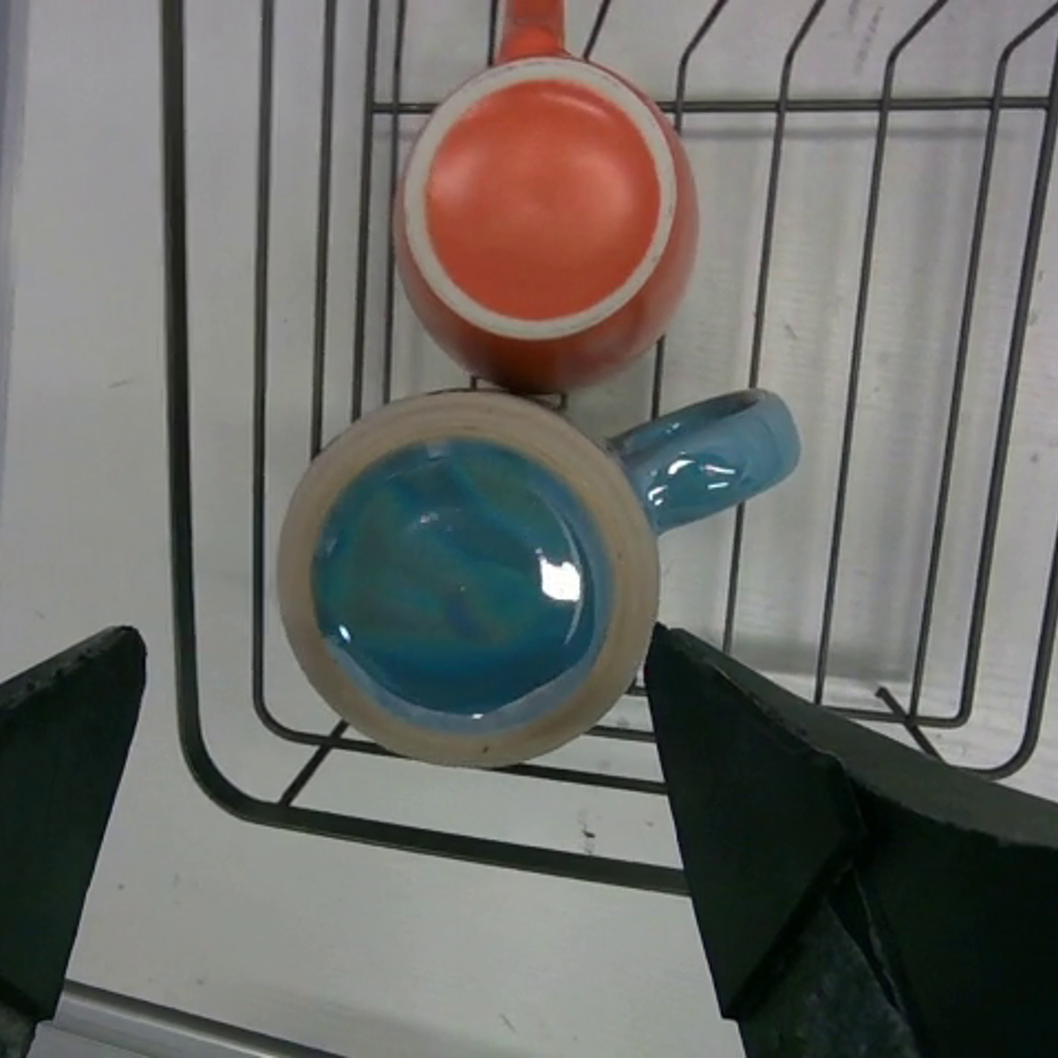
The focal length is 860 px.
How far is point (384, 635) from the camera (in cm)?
18.6
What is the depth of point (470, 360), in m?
0.210
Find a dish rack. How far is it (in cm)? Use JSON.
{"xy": [177, 441], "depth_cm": 21.8}
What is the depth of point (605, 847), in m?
0.329
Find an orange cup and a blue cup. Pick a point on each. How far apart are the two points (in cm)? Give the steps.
Orange cup: at (547, 195), depth ~ 17.8 cm
Blue cup: at (466, 578), depth ~ 18.1 cm
Difference in the image plane ~ 8.2 cm
Depth difference = 18.1 - 17.8 = 0.3 cm
Total distance = sqrt(difference in the image plane**2 + depth difference**2) = sqrt(8.2**2 + 0.3**2) = 8.2 cm
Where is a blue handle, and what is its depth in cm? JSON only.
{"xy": [719, 441], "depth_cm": 19.0}
